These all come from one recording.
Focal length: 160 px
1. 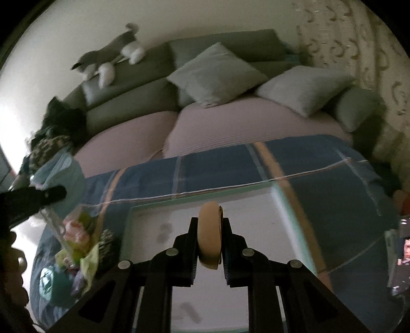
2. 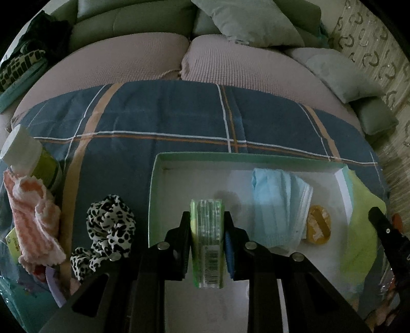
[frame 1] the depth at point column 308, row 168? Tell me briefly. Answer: 0.313 metres.
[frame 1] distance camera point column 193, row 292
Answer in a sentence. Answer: It's roughly 0.193 metres from the lens.
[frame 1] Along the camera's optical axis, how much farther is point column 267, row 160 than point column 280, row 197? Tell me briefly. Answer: By about 0.102 metres.
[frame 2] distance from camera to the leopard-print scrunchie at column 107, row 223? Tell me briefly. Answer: 0.116 metres.
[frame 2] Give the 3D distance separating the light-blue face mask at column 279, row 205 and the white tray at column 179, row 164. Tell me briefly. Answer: Somewhere around 0.110 metres.
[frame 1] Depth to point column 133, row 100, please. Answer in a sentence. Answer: It's 0.845 metres away.
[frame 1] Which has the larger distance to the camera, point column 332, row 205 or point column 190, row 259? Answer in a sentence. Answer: It would be point column 332, row 205.
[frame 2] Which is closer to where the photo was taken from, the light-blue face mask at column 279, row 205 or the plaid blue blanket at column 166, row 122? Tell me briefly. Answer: the light-blue face mask
